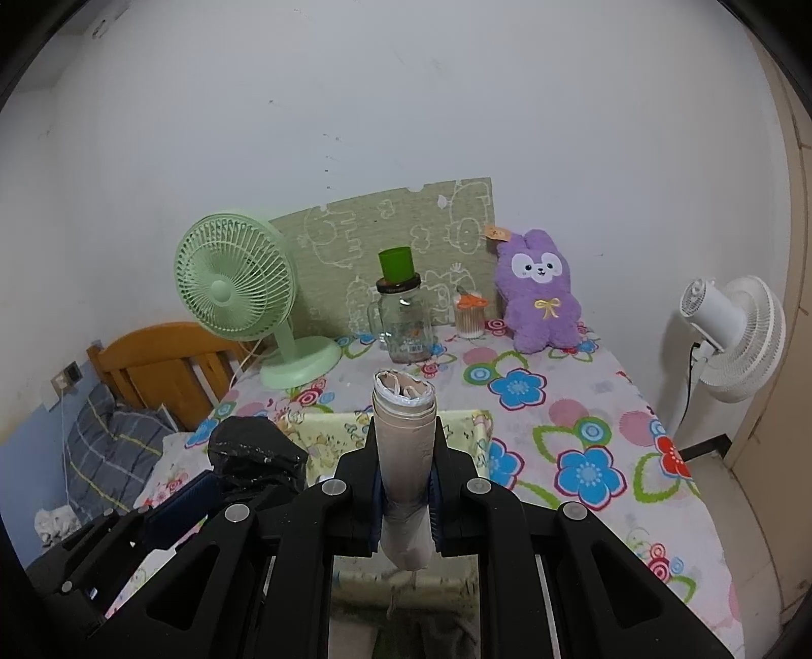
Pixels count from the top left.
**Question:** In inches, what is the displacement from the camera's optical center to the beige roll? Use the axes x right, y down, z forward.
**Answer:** (0.0, 0.9, 3.0)

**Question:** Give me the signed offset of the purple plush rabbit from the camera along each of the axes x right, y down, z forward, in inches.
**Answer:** (8.7, -3.3, 18.3)

